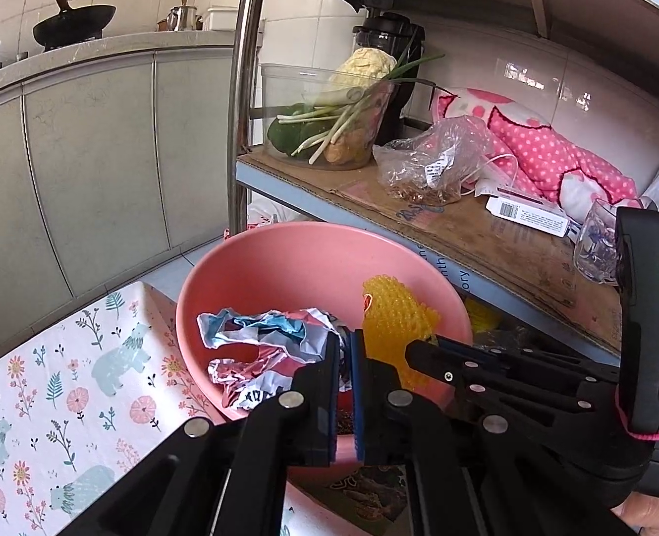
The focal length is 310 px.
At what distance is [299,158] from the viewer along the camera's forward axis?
1.436 ft

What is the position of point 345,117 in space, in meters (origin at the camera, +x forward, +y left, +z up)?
(0.396, -0.021, 0.214)

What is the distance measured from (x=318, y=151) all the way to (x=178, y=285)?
74.8 centimetres

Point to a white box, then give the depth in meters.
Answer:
(527,217), 0.364 meters

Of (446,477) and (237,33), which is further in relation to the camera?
(237,33)

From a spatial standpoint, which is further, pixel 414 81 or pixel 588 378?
pixel 414 81

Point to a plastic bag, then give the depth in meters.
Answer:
(427, 159), 0.330 meters

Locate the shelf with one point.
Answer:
[471,234]

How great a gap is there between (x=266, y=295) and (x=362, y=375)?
22.8cm

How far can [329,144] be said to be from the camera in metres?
0.42

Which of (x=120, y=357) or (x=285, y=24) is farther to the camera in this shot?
(x=285, y=24)

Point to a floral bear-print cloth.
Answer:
(50, 372)

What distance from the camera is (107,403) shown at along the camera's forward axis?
161 millimetres

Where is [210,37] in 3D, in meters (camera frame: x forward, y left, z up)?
(0.675, 0.373, 0.687)

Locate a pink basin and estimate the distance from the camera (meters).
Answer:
(299, 263), 0.319 meters

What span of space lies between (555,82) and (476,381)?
64.4cm

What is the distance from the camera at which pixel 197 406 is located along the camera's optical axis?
6.74 inches

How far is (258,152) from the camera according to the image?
47.4 centimetres

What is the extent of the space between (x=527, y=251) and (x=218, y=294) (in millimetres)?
347

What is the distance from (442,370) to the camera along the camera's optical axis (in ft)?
0.46

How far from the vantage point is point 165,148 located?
0.79 metres

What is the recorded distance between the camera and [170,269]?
98.7 cm

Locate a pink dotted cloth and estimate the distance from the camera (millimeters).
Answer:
(551, 154), 402 millimeters
